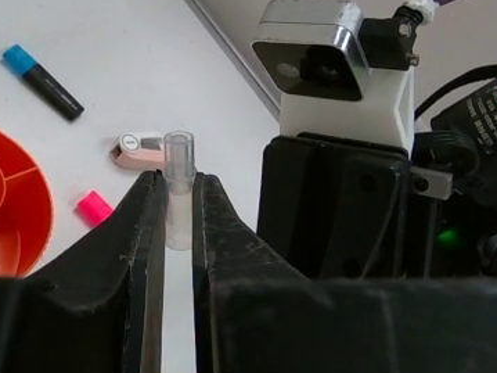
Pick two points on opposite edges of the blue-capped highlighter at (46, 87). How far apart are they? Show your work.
Real size ≈ 10.6 cm
Opposite edges: (7, 49), (77, 116)
Size in pixels = sqrt((77 - 7)^2 + (116 - 49)^2) = 97 px
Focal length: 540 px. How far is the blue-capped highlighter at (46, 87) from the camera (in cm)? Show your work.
Distance = focal length * real size / size in pixels = 540 * 10.6 / 97 = 59.0 cm
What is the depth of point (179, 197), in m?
0.13
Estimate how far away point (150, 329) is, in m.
0.08
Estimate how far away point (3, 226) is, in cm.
44.6
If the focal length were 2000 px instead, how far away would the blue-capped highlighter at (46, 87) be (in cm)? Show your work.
Distance = focal length * real size / size in pixels = 2000 * 10.6 / 97 = 218.6 cm
